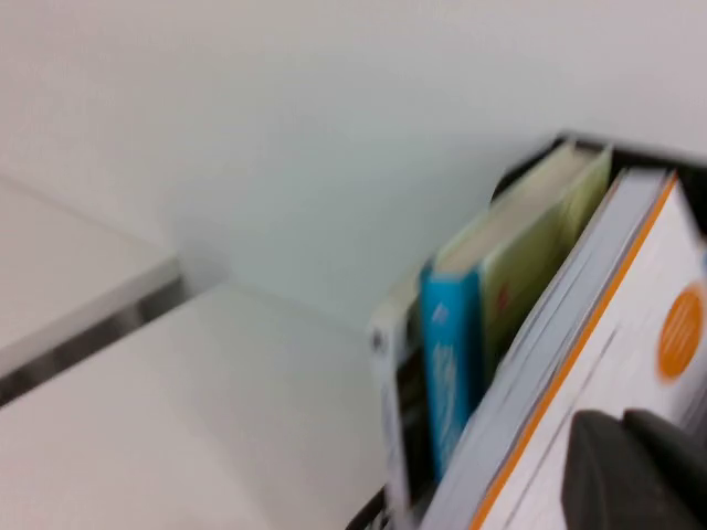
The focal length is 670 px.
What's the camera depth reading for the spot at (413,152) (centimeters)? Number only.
50.1
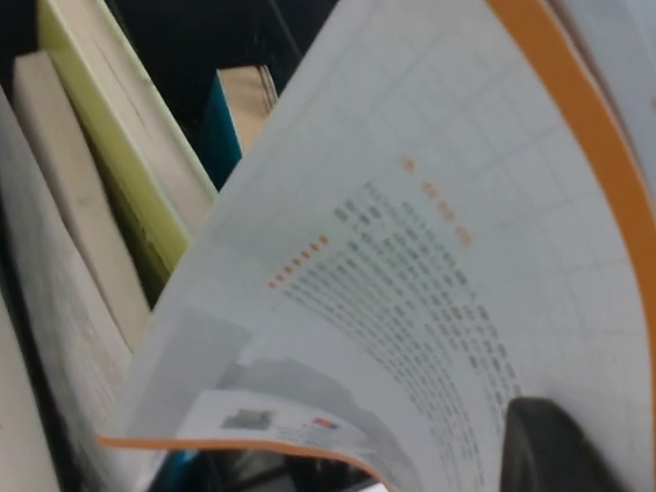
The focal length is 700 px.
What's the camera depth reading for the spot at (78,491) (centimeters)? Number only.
49.5
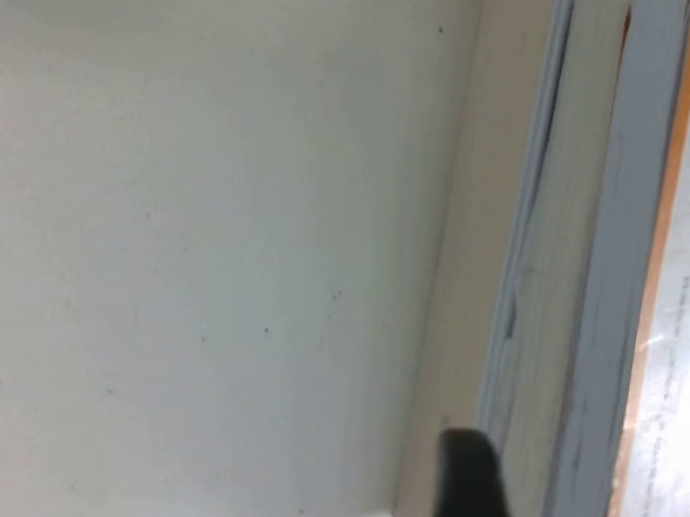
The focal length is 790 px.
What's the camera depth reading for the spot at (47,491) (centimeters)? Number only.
17.4
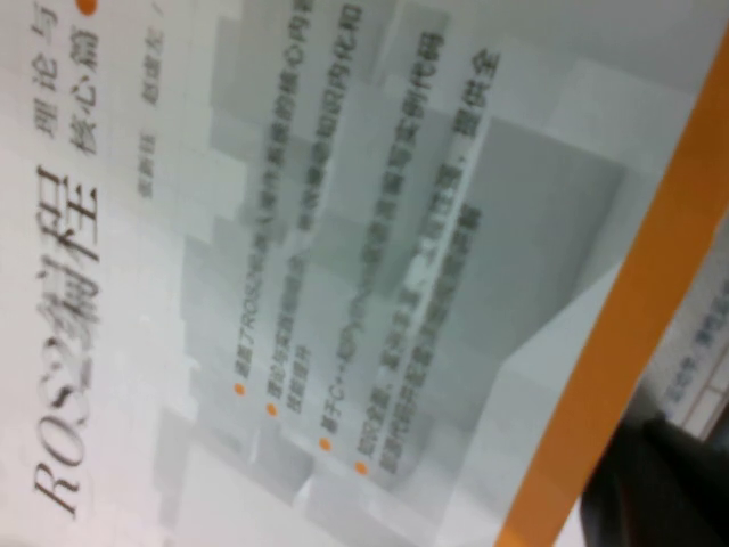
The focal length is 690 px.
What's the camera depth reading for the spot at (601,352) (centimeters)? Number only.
9.9
